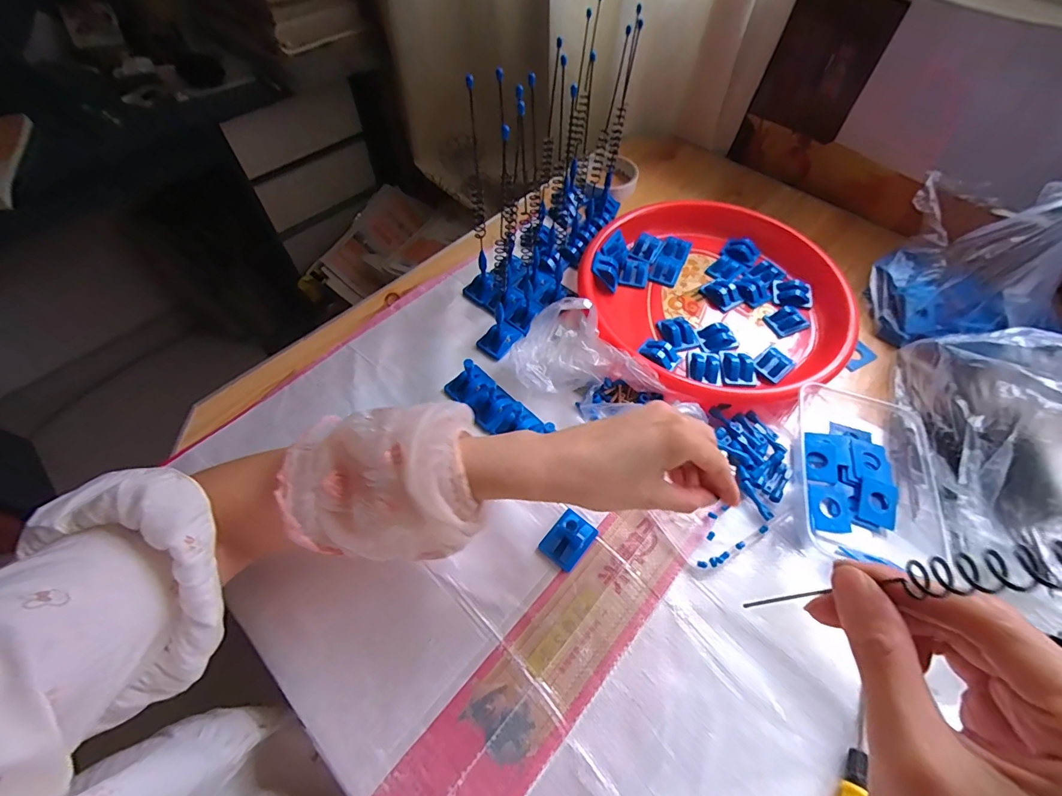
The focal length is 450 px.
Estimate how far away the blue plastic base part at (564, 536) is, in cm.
38.0
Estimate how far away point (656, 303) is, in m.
0.492
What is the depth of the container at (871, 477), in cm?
41.4
